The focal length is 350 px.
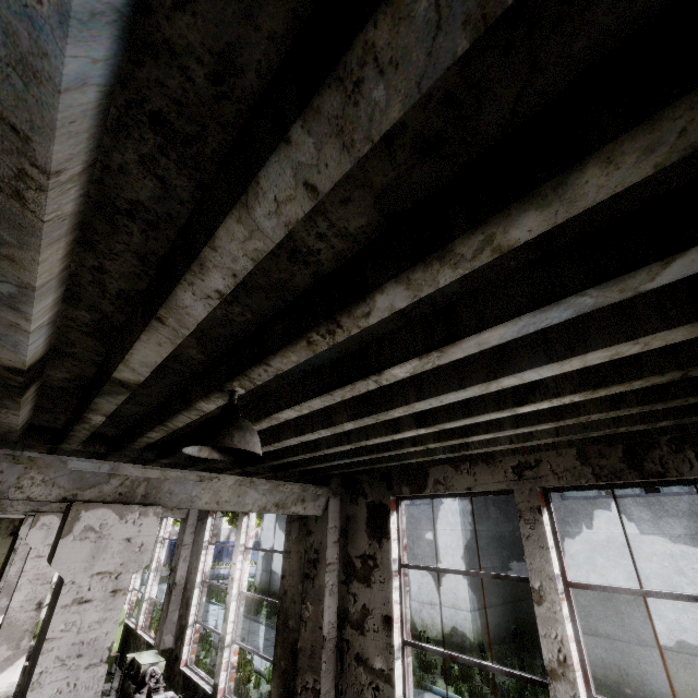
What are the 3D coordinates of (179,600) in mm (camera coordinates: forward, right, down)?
(8555, -4157, 6162)

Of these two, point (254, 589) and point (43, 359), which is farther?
point (254, 589)

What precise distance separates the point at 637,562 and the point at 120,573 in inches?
508

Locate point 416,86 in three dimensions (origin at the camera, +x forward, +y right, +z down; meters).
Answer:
(0.66, 0.13, -0.49)

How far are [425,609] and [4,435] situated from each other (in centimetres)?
1579

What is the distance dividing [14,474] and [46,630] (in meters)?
1.39

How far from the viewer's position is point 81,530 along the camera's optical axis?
11.0 feet

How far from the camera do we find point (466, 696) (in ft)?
30.0

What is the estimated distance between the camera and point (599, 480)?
3.11 meters

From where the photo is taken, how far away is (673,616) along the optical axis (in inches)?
359

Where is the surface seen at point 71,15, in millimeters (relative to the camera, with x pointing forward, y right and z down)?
(578, -460, -552)

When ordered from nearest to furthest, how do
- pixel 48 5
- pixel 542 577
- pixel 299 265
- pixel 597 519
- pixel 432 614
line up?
1. pixel 48 5
2. pixel 299 265
3. pixel 542 577
4. pixel 597 519
5. pixel 432 614

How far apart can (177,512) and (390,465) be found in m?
7.52

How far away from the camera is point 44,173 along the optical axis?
2.76 ft

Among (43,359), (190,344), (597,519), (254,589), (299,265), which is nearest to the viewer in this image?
(299,265)

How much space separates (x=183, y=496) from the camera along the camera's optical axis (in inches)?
162

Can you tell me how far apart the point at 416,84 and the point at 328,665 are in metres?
6.02

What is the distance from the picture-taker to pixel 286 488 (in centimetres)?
491

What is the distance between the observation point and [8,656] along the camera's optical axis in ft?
21.5

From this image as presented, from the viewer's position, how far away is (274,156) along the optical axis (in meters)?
0.79

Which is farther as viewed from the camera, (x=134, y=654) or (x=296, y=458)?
(x=134, y=654)

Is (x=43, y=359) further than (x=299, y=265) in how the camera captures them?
Yes

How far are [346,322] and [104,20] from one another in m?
1.01
